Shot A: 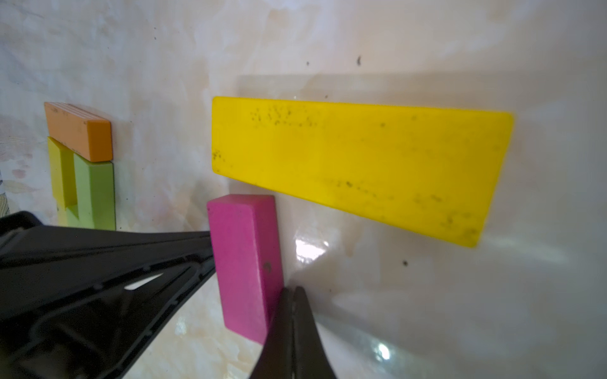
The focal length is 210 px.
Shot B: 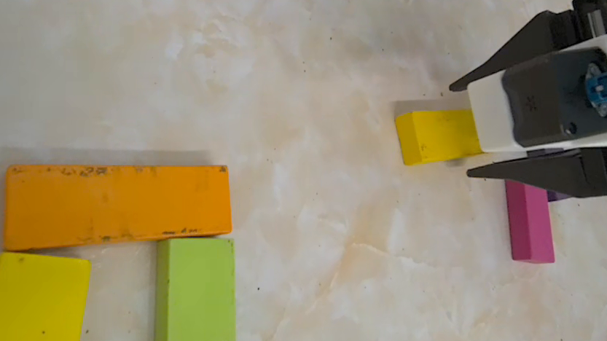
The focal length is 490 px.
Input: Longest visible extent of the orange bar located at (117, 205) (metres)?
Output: About 0.085 metres, I think.
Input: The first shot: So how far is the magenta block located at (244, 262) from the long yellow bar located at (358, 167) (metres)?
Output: roughly 0.060 metres
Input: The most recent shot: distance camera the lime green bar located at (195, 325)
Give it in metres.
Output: About 0.195 metres.
